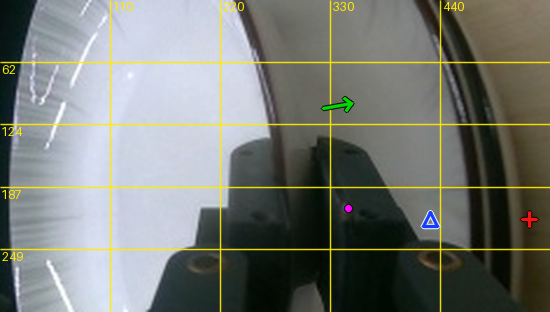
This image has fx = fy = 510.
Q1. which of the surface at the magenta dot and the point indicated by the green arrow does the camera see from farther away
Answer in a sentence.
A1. The point indicated by the green arrow is farther.

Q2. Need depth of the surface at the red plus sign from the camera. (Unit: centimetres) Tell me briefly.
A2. 11.9 cm, roughly.

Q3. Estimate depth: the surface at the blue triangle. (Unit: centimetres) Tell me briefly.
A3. About 11.1 cm.

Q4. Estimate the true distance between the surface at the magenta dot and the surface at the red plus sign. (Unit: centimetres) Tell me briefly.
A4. Looks like 6.4 cm.

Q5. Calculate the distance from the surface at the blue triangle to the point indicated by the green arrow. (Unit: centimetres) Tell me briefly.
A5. Best guess: 4.6 cm.

